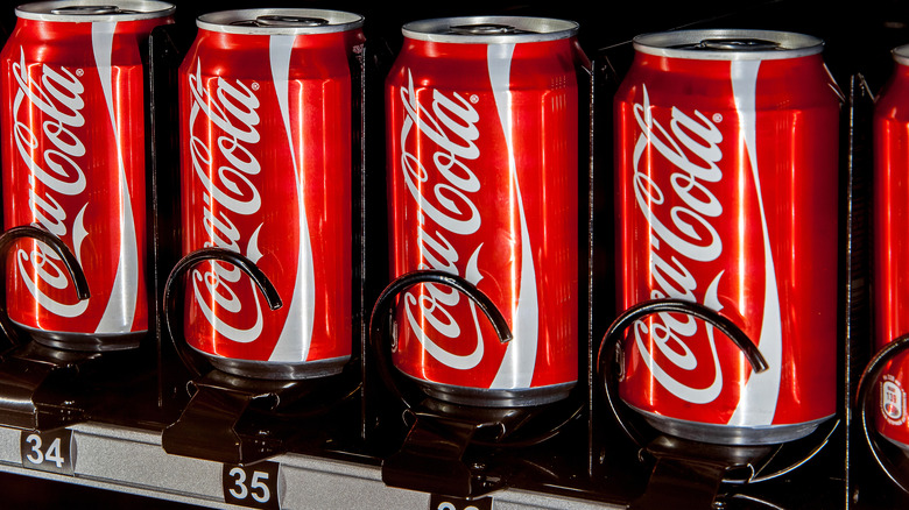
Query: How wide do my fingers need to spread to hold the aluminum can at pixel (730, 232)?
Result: 60 mm
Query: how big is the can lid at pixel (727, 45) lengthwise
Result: 55 mm
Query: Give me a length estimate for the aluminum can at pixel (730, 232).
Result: 115 mm
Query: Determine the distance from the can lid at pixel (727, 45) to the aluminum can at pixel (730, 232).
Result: 63 mm
